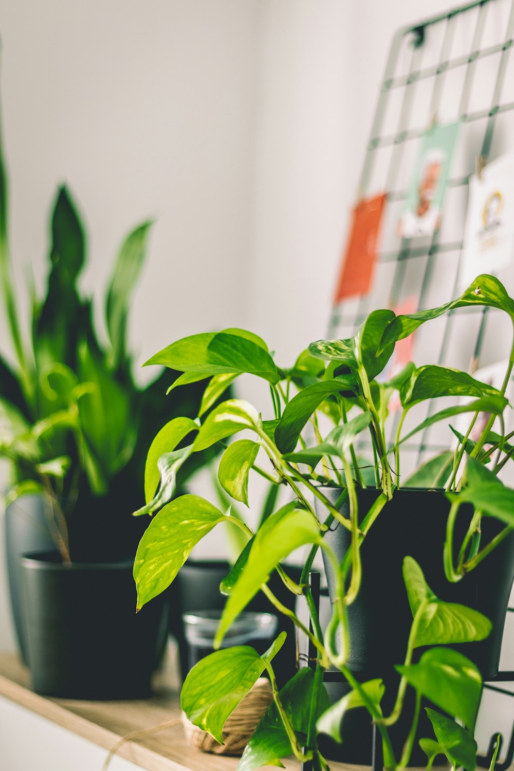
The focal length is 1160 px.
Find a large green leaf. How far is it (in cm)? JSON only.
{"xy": [61, 288], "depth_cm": 117.4}
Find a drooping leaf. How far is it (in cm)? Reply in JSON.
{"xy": [124, 289], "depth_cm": 120.5}
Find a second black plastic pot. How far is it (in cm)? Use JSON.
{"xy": [90, 630], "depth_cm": 107.4}
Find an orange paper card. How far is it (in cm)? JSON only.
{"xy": [361, 248], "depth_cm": 124.8}
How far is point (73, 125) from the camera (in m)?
1.369
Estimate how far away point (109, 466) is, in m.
1.176
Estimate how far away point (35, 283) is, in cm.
132.8
